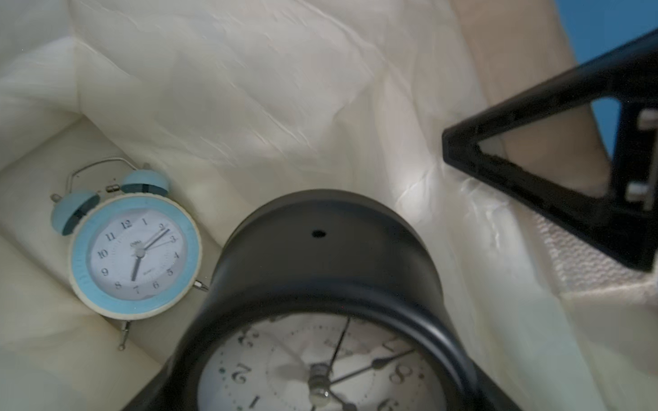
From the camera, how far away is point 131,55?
0.633 feet

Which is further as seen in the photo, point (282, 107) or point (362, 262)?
point (282, 107)

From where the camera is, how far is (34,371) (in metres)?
0.172

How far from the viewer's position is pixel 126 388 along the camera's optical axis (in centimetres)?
20.6

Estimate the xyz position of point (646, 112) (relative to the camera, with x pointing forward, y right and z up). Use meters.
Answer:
(0.087, 0.090, 0.025)

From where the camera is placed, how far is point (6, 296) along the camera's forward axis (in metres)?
0.187

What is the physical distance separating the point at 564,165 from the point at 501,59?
0.153 ft

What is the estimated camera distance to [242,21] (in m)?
0.163

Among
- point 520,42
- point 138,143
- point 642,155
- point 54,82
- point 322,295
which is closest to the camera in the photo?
point 322,295

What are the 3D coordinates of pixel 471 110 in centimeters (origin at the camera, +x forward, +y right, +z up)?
(13.6, 6.4, 4.0)

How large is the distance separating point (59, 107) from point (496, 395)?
0.308 metres

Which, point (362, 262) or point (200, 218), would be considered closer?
point (362, 262)

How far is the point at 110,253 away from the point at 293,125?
0.151 meters

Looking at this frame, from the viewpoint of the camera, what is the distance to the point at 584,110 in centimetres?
11.1

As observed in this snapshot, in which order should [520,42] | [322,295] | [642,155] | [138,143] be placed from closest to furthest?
1. [322,295]
2. [642,155]
3. [520,42]
4. [138,143]

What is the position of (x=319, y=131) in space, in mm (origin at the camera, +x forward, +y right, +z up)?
(205, -7, 47)

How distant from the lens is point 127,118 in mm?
242

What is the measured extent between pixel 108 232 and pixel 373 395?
0.690 feet

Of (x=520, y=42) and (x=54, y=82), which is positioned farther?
(x=54, y=82)

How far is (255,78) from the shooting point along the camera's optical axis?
0.190 m

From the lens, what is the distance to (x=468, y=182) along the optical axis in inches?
5.60

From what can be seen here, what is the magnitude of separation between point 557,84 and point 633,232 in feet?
0.163

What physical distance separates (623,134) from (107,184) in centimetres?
31.8
